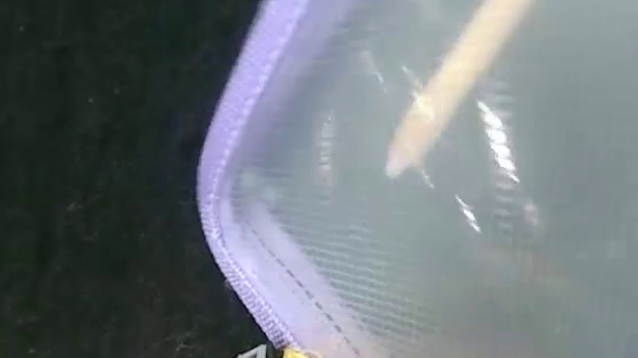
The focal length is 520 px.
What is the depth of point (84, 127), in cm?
13.8
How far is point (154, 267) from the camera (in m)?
0.135
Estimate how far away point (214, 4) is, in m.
0.143
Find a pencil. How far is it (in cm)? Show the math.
Position in the image: (462, 74)
Opposite edges: (441, 62), (474, 86)
Apparent span = sqrt((474 - 441)^2 + (86 - 62)^2) = 41 px
Real span ≈ 1.1 cm
Depth = focal length * real span / apparent span = 520 * 1.1 / 41 = 14.0 cm
